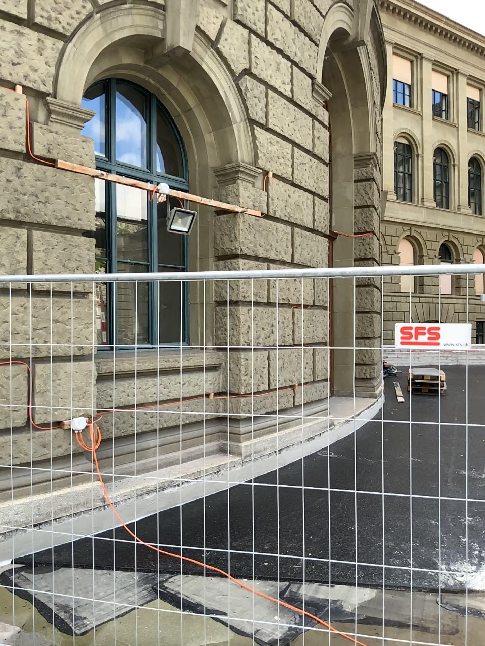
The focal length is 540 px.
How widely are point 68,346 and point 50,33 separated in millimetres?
2449

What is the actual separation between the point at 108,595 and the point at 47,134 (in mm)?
3324

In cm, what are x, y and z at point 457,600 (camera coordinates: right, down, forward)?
(122, 160, 307)

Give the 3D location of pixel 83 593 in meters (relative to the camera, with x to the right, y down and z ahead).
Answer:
(-1.01, 1.71, 3.39)

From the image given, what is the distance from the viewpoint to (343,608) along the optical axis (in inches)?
126

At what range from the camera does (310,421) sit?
2254 millimetres

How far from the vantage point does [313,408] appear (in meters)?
2.31

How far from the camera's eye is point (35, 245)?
4051 millimetres

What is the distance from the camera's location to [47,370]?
4.06 metres

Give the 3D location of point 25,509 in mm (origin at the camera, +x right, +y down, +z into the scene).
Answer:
(-1601, 1385, 3945)

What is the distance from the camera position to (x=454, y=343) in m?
2.09

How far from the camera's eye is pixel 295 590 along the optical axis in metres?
3.26

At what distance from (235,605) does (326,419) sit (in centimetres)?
168

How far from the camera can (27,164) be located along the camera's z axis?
3992 millimetres

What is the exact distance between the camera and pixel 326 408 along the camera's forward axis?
2.30 meters
